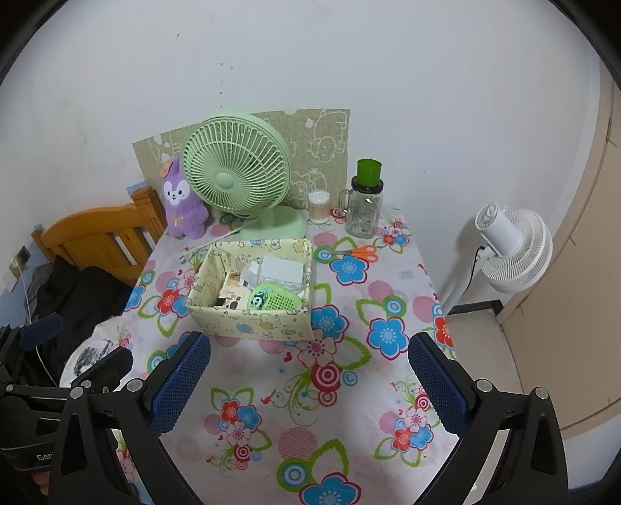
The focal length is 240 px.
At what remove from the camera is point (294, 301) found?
407 mm

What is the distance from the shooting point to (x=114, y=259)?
0.76 metres

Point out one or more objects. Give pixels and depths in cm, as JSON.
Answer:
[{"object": "pale yellow patterned box", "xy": [248, 322], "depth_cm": 34.7}, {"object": "green desk fan", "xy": [237, 174], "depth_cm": 36.7}, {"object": "cotton swab jar", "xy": [318, 206], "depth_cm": 58.0}, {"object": "white box", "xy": [282, 270], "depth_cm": 42.5}, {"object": "white floor fan", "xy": [512, 244], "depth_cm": 51.2}]

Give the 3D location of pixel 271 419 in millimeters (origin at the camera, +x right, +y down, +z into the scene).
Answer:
(-56, 235, 308)

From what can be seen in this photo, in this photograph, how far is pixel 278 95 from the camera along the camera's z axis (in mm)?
445

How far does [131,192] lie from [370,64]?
2.551ft

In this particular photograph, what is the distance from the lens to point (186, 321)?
43.3cm

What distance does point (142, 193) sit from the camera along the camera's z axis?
55.0cm

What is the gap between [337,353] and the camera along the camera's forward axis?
0.38 meters

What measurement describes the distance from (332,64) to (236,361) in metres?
0.64

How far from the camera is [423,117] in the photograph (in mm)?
470

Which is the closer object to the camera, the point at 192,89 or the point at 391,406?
the point at 391,406

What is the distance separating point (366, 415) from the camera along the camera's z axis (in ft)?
1.00

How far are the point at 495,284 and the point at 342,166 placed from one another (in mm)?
584

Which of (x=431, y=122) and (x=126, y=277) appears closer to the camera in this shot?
(x=431, y=122)

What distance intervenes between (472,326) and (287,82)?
4.796 ft

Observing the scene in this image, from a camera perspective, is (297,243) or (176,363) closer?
(176,363)

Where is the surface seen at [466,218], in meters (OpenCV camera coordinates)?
(0.555, -0.168, 0.694)
